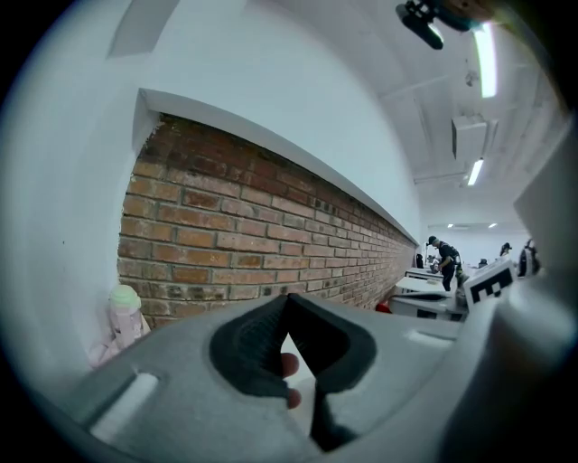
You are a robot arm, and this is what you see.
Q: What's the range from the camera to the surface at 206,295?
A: Depth: 37.7 cm.
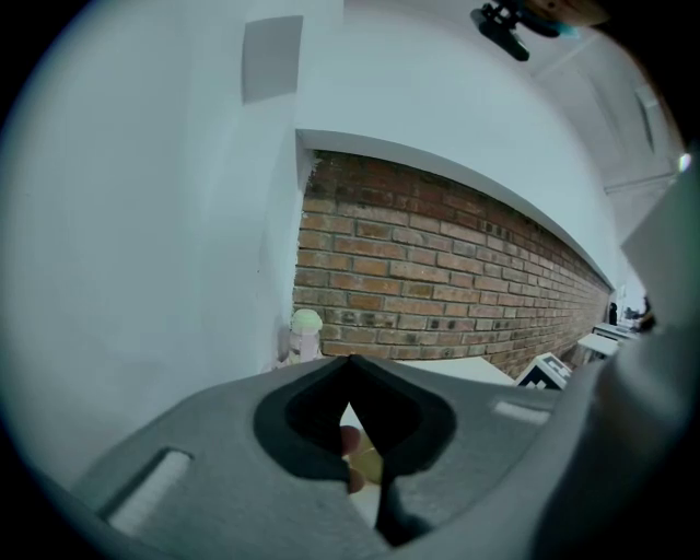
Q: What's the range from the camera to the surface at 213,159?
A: Depth: 26.0 cm.
